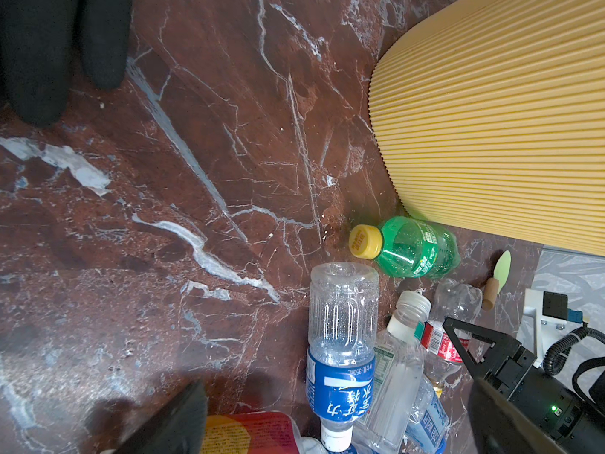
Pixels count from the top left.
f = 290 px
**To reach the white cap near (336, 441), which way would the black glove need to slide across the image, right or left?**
Right.

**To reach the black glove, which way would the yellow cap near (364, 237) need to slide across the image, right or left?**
Left.

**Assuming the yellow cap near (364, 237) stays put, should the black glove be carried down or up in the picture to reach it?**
Down.

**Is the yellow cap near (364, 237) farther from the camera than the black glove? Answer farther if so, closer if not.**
Farther.

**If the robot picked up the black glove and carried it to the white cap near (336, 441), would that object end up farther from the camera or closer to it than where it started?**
Farther.

